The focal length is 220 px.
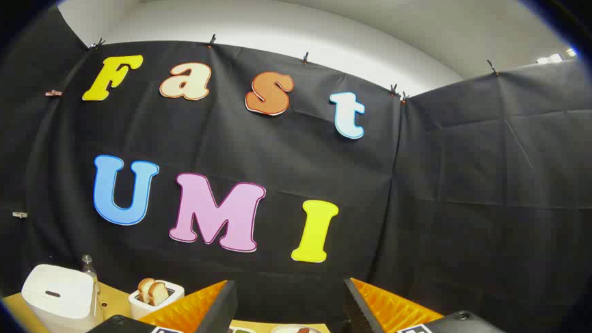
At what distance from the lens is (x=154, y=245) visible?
699 millimetres

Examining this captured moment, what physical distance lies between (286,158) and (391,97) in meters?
0.813

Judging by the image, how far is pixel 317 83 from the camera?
1.047 metres

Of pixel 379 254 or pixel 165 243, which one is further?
pixel 379 254

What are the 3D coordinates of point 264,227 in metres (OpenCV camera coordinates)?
(-0.123, 0.272, 0.827)

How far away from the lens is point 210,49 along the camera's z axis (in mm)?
938

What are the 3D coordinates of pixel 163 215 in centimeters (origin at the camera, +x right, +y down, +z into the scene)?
(-53.3, 21.4, 73.7)

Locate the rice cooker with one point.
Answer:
(58,299)

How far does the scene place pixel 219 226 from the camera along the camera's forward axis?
0.785 m

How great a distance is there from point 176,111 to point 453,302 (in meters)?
1.422

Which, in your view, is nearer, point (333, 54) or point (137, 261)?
point (137, 261)

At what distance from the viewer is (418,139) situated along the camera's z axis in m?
1.005

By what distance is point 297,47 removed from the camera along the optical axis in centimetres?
117.8

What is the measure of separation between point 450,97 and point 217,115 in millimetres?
1135

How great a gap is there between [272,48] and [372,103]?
68.0 centimetres

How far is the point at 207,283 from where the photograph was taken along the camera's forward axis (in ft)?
2.364

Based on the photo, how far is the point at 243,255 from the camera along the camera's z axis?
2.569 ft
